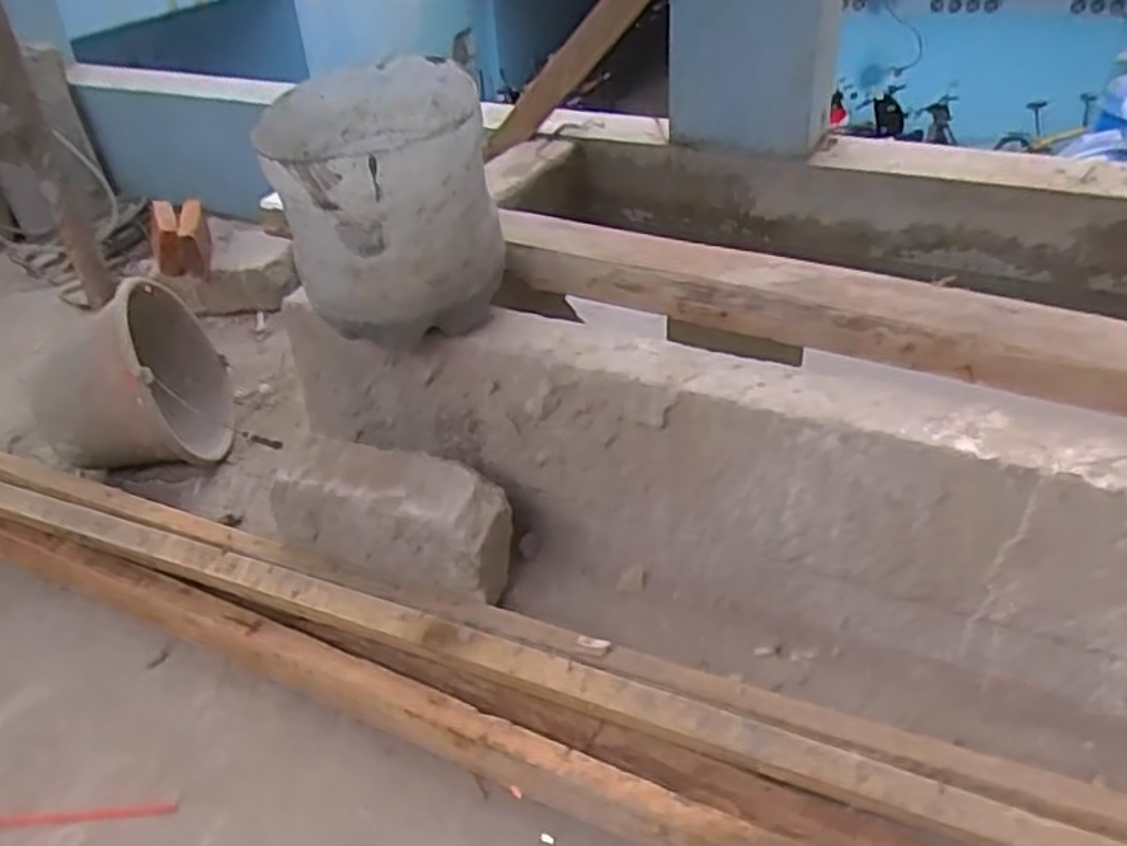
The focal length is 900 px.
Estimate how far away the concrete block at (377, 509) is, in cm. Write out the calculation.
Edges: (270, 485), (510, 544)
Actual span: about 30.4 cm
Apparent span = sqrt((510 - 270)^2 + (544 - 485)^2) = 247 px
Distance = focal length * actual span / apparent span = 900 * 30.4 / 247 = 110.8 cm
